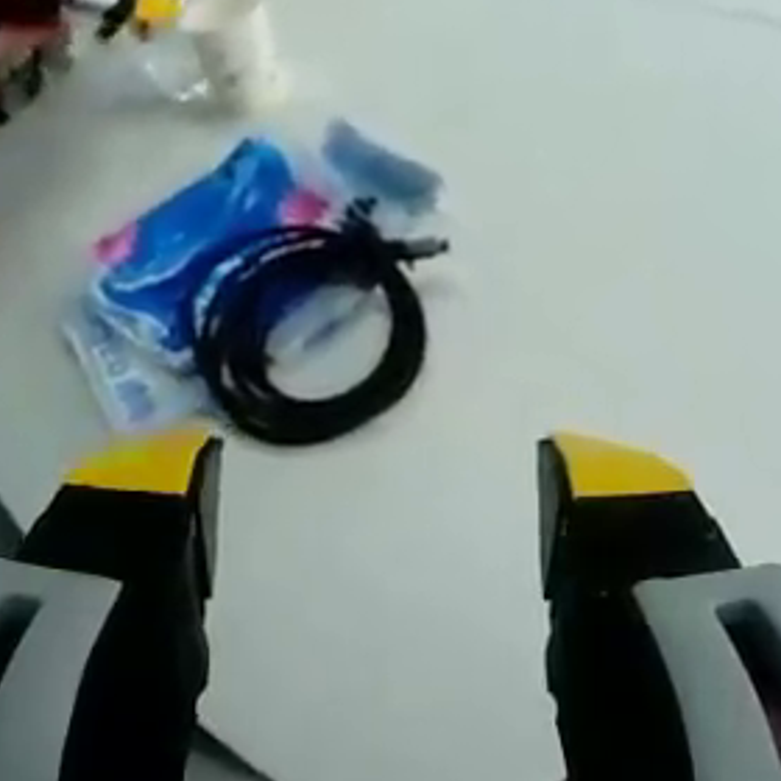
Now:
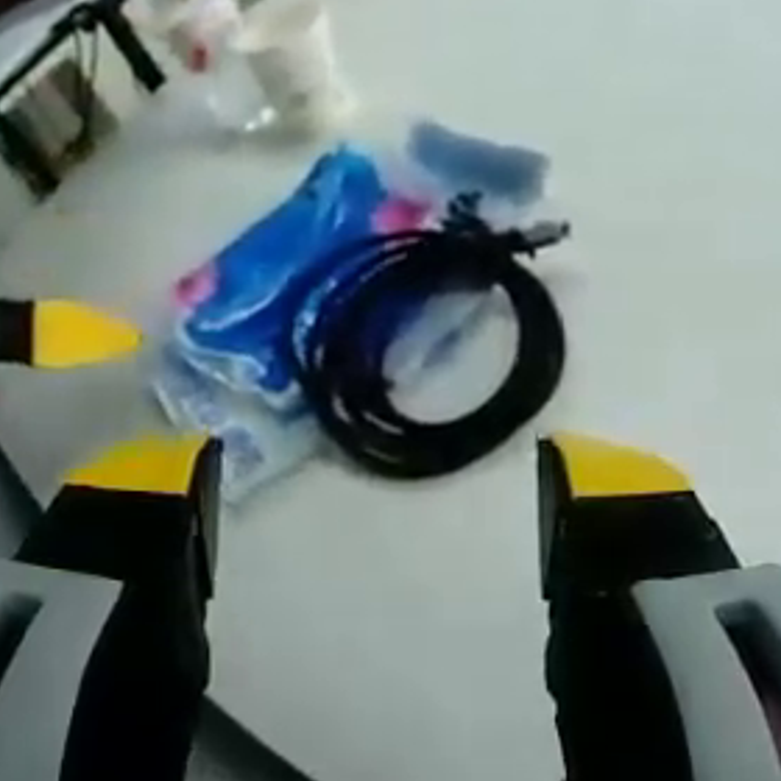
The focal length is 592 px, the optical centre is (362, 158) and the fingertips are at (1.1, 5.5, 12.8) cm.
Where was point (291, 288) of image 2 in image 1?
[198, 261]
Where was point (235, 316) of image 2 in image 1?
[146, 280]
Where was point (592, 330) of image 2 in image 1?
[455, 334]
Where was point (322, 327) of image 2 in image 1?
[220, 301]
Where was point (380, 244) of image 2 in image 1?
[282, 233]
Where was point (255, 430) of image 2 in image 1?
[152, 384]
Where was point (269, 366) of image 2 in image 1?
[171, 329]
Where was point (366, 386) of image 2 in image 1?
[251, 358]
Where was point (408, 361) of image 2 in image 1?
[291, 341]
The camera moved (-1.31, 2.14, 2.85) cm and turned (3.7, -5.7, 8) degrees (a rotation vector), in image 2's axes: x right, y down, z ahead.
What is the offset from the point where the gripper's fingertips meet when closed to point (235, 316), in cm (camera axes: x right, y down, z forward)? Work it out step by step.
In image 1: (146, 280)
Lens distortion: too large to triangulate
Estimated depth ≈ 26.2 cm
Right of the camera ≈ -5.8 cm
Down from the camera ≈ 7.3 cm
Offset = (right, down, depth) - fingertips = (-5.8, 7.3, 26.2) - (1.1, 5.5, 12.8) = (-6.9, 1.8, 13.4) cm
Between the fingers? no
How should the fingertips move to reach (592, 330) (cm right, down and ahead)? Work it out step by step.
In image 1: (455, 334)
Lens distortion: too large to triangulate
Estimated depth ≈ 22.1 cm
Right of the camera ≈ 9.4 cm
Down from the camera ≈ 7.0 cm
Offset = (right, down, depth) - fingertips = (9.4, 7.0, 22.1) - (1.1, 5.5, 12.8) = (8.3, 1.5, 9.3) cm
Between the fingers? no
